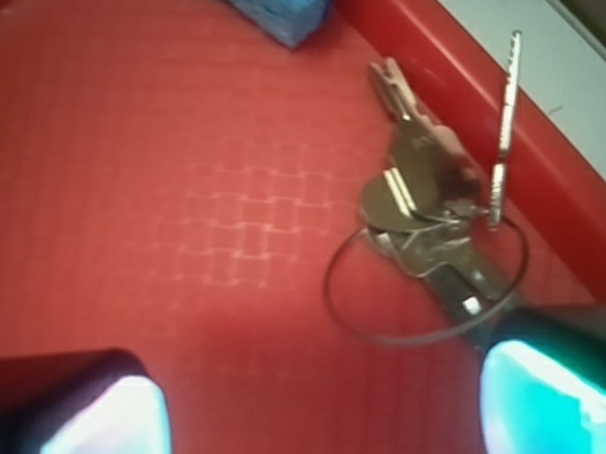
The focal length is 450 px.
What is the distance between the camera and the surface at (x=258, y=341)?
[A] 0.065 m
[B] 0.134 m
B
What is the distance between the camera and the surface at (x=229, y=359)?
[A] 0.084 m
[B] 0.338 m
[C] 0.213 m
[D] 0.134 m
D
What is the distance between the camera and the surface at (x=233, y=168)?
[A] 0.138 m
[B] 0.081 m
A
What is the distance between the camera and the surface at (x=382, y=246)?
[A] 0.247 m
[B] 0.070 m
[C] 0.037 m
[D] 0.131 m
D
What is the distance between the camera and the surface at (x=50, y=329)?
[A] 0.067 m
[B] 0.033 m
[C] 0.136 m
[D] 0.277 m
C
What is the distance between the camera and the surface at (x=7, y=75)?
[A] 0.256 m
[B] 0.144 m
B
